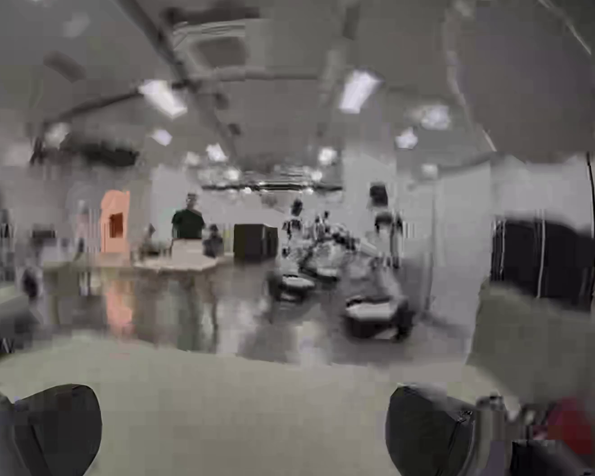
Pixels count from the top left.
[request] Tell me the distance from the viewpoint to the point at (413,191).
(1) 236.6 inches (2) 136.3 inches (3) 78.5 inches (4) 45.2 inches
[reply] 2
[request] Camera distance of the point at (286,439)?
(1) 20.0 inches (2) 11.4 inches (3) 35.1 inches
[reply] 1
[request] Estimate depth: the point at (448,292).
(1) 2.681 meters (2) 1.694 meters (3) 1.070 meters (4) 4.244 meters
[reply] 1
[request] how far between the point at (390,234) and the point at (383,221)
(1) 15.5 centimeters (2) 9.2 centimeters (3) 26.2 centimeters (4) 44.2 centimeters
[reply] 1
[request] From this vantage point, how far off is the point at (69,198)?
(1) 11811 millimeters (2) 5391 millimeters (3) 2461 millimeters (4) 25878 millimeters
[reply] 2
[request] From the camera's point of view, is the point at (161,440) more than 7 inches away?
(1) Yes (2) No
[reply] 1
